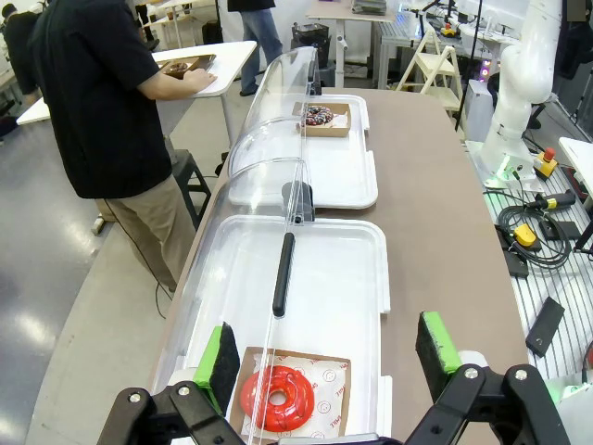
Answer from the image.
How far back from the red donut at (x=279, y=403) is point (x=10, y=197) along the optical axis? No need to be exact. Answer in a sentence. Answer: The camera's distance to point (x=10, y=197) is greater than its distance to the red donut at (x=279, y=403) by 176 centimeters.
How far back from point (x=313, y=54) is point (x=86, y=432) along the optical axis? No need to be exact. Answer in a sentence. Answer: The camera's distance to point (x=86, y=432) is greater than its distance to point (x=313, y=54) by 34 centimeters.
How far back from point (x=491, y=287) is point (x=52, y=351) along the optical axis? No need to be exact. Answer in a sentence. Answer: The camera's distance to point (x=52, y=351) is greater than its distance to point (x=491, y=287) by 79 centimeters.
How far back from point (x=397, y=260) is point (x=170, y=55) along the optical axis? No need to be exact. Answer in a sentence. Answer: The camera's distance to point (x=170, y=55) is greater than its distance to point (x=397, y=260) by 85 centimeters.
